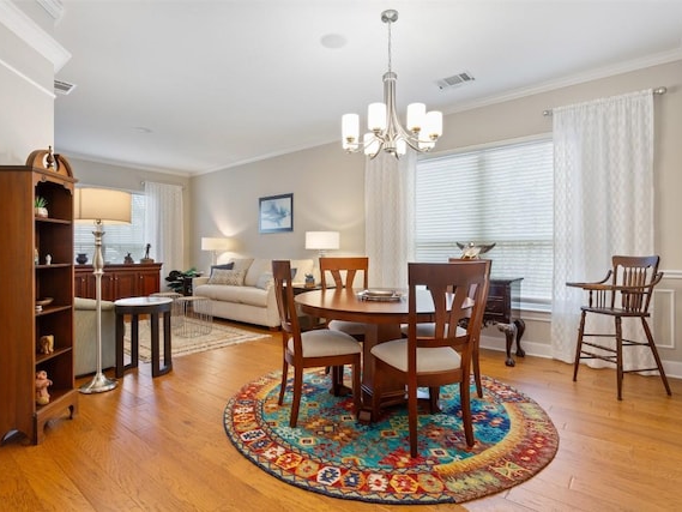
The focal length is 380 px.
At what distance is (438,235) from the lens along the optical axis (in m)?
4.47

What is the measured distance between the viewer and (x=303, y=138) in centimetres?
542

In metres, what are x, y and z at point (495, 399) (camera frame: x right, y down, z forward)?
(1.05, 0.98, 2.63)

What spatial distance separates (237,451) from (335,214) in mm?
3847

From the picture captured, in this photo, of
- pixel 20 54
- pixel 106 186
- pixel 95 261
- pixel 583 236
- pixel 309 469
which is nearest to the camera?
pixel 309 469

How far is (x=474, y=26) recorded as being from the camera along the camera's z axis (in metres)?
2.74

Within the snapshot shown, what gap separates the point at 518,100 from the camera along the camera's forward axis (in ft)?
12.8

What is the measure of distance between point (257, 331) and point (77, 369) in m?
2.21

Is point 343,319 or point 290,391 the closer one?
point 343,319

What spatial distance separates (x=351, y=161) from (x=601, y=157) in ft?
9.16

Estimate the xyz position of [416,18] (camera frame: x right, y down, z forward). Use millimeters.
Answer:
(513, -1618, 2625)

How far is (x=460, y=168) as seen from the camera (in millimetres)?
4299

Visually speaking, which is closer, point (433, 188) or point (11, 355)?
point (11, 355)

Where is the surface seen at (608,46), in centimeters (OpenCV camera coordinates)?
(209, -164, 305)

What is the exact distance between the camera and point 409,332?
187 centimetres

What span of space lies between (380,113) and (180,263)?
19.2 feet

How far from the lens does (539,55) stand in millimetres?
3181

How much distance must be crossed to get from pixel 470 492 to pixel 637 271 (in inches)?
101

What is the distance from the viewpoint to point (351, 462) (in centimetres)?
184

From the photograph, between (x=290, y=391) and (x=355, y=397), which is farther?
(x=290, y=391)

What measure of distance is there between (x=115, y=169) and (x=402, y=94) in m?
5.15

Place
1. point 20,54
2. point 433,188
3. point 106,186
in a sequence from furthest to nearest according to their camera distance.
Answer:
point 106,186 → point 433,188 → point 20,54

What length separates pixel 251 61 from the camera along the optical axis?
320cm
